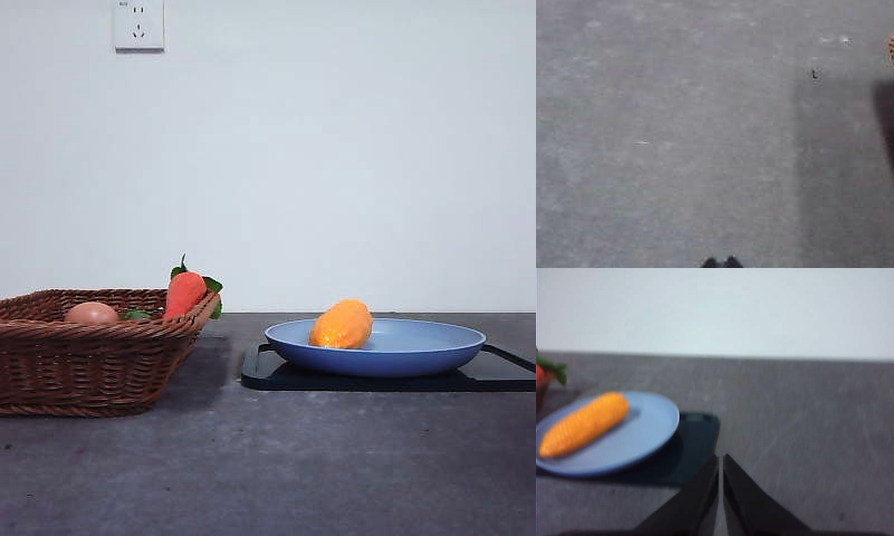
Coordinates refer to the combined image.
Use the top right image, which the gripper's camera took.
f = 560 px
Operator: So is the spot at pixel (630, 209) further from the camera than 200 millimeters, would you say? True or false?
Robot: True
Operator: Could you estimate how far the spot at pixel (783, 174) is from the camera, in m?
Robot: Approx. 0.355 meters
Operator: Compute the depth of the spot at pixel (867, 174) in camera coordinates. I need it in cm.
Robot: Approx. 35.7 centimeters
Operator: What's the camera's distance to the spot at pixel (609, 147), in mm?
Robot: Approx. 373 millimeters
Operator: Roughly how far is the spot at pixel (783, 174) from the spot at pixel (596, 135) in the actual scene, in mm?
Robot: Approx. 129 millimeters
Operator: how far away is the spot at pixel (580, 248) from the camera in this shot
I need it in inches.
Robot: Approx. 11.6 inches
